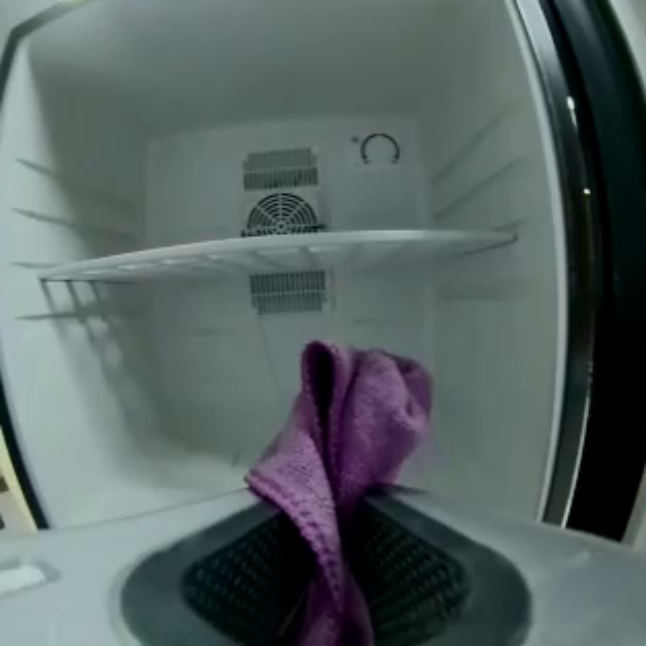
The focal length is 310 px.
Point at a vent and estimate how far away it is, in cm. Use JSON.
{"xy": [293, 167], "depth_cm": 34.6}
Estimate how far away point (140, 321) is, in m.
0.33
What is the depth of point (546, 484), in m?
0.17
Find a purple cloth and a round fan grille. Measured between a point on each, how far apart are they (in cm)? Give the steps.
Purple cloth: pixel (361, 408), depth: about 9.5 cm
Round fan grille: pixel (278, 214), depth: about 34.6 cm
Gap across the image: about 17.3 cm
Depth gap = 34.6 - 9.5 = 25.1 cm
Straight-line distance = sqrt(gap across the image^2 + depth gap^2) = sqrt(17.3^2 + 25.1^2) = 30.5 cm
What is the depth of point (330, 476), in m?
0.09
